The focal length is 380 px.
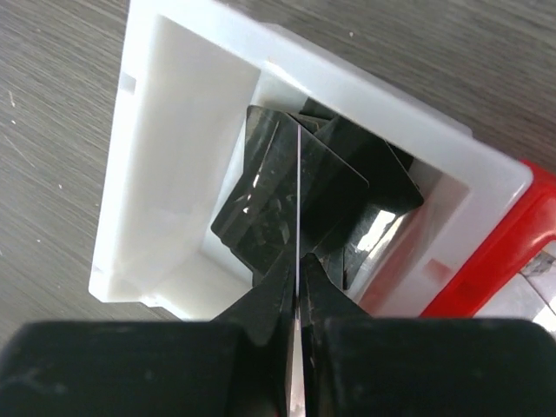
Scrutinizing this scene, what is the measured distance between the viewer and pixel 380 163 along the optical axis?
0.530ft

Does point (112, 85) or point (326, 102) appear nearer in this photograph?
point (326, 102)

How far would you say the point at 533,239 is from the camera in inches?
3.43

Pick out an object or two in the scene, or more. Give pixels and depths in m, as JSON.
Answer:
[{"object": "white bin", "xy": [157, 156], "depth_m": 0.152}, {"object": "single card", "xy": [296, 192], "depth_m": 0.182}]

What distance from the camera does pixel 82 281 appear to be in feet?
1.071

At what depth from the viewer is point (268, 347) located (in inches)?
1.72

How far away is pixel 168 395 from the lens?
31mm

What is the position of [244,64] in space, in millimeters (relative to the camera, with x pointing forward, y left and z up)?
(167, 14, 63)

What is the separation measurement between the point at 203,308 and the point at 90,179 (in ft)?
0.427

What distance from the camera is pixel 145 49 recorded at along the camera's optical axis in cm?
12.0

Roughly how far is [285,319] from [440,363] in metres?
0.053

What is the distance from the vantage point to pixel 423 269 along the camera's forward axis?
0.340ft

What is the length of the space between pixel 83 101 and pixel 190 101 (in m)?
0.135

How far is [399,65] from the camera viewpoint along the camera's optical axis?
15.7cm

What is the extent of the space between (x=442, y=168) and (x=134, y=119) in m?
0.102

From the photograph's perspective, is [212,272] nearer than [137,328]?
No

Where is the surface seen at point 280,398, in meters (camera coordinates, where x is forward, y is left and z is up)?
(0.060, 0.000, -0.031)

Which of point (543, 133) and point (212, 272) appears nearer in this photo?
point (543, 133)
